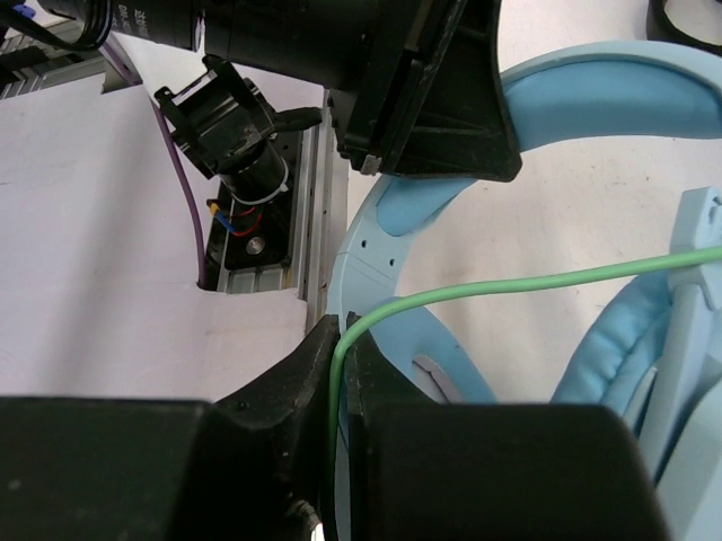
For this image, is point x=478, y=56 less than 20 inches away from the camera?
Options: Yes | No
Yes
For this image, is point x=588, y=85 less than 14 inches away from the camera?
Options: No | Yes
Yes
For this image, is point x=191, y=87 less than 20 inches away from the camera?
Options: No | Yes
Yes
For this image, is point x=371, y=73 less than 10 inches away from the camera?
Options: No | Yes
Yes
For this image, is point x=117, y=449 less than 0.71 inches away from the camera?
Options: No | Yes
No
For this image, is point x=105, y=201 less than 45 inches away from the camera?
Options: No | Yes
Yes
